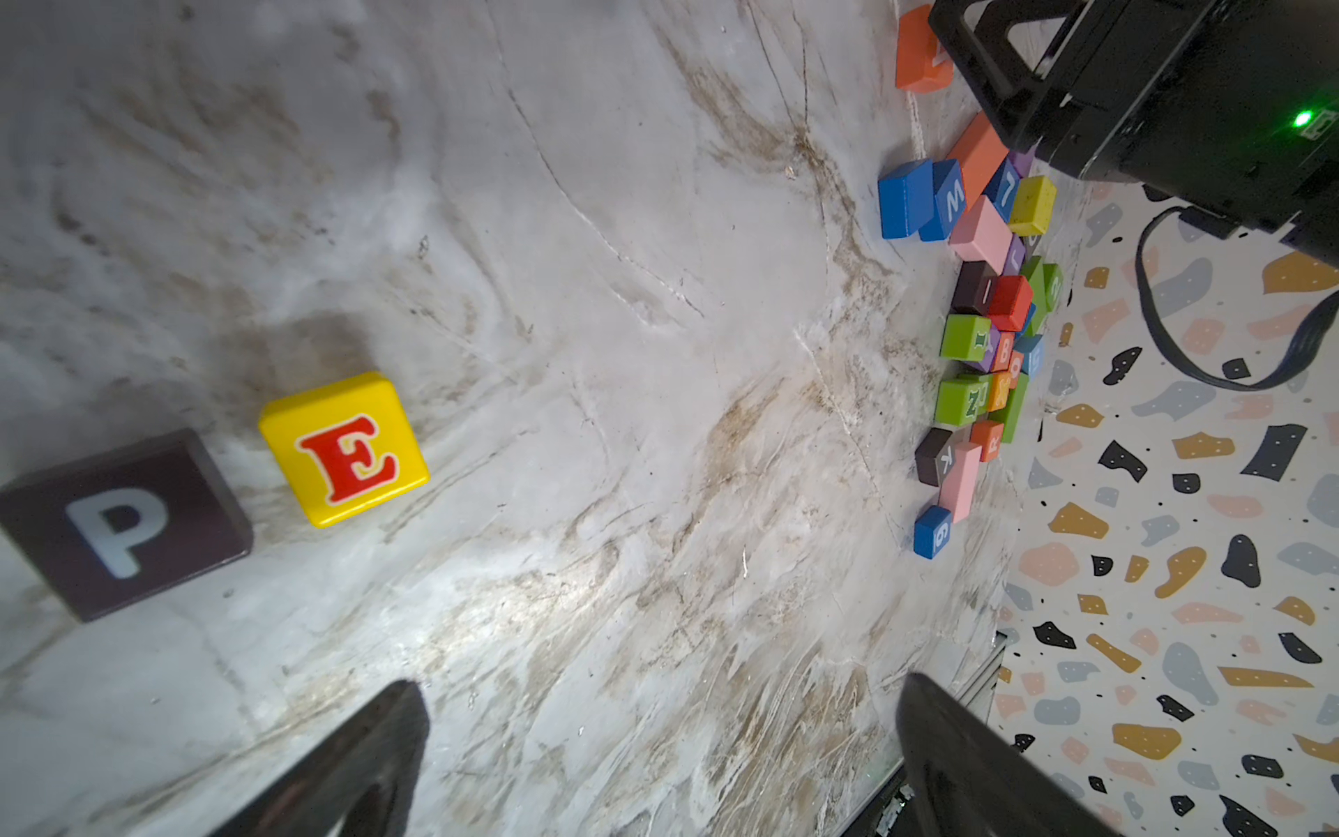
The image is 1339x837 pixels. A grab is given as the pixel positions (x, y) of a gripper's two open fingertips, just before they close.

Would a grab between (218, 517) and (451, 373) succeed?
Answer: Yes

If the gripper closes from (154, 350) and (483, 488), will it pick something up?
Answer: Yes

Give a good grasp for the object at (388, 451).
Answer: [[231, 483], [443, 399]]

